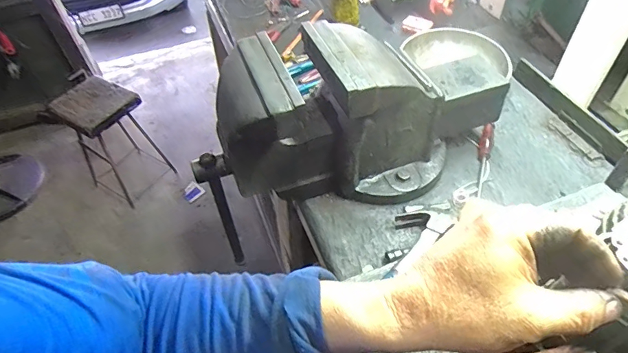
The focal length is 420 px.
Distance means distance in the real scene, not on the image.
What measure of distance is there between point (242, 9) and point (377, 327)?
49.82 inches

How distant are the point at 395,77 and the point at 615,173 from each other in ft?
1.408

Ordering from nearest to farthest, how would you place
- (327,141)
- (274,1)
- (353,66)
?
(353,66)
(327,141)
(274,1)

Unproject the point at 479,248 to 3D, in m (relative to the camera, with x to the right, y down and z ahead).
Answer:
(0.097, 0.042, 0.249)

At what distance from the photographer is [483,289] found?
0.800 feet

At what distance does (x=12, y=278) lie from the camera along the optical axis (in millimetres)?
262

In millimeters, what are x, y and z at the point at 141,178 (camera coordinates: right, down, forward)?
(-788, 11, 1935)

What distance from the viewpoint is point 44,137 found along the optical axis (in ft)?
7.425

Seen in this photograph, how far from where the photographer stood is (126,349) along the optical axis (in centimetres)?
30.4

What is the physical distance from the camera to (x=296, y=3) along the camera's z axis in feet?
4.211

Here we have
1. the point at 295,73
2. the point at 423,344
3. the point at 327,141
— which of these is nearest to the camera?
the point at 423,344

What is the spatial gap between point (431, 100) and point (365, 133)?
123 millimetres

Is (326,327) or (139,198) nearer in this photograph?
(326,327)

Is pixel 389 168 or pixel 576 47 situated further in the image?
pixel 576 47

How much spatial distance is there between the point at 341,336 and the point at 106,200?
1911mm

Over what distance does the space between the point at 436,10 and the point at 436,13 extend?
0.98 inches

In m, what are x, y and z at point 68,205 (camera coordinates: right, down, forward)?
(-1.123, 0.133, 1.933)

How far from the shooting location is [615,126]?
121.6 centimetres

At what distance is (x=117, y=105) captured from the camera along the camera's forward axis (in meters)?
1.569

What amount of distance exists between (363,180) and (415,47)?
470 mm

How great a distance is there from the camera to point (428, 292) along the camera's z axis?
0.258 m

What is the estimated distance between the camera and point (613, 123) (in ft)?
4.007

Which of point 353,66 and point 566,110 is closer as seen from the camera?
point 353,66
